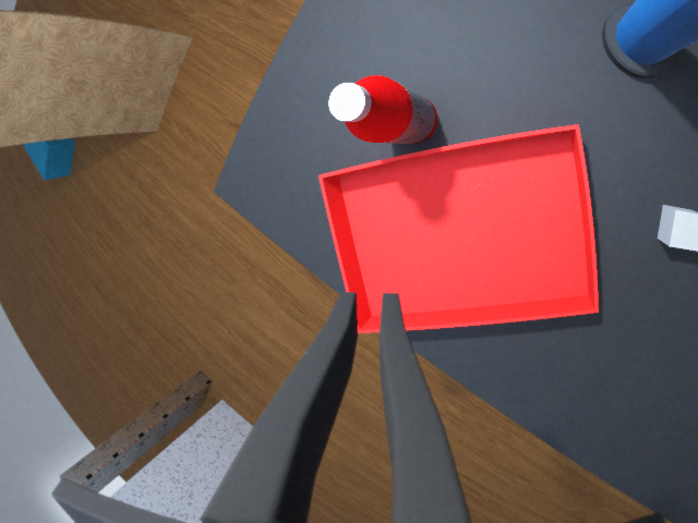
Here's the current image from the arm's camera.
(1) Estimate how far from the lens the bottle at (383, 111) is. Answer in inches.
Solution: 11.5 in.
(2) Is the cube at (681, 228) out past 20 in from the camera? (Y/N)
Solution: N.
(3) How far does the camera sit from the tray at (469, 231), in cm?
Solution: 44.4 cm.
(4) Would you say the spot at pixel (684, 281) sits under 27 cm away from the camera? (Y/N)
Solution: N.
